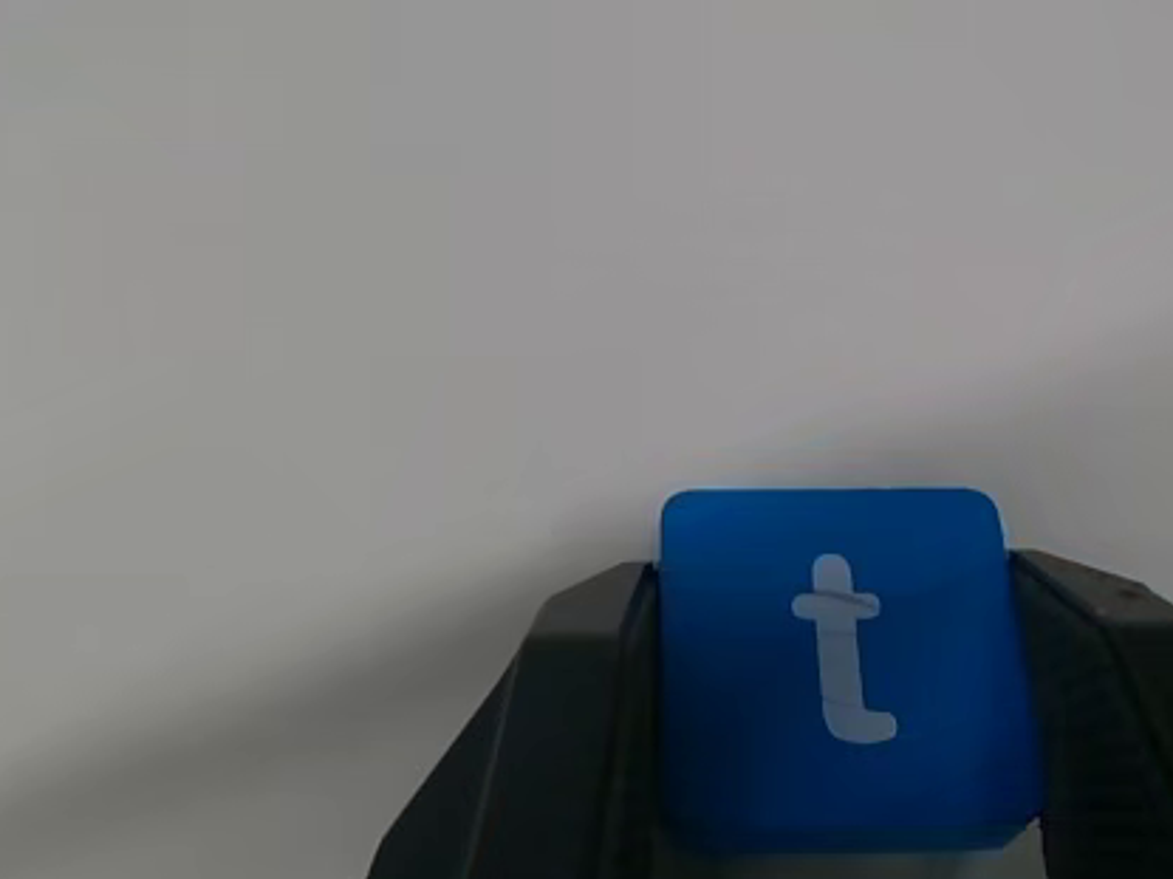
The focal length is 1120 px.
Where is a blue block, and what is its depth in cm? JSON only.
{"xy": [835, 662], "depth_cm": 9.1}
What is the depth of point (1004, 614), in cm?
9.4
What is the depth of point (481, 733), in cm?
7.0
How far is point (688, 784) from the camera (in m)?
0.09
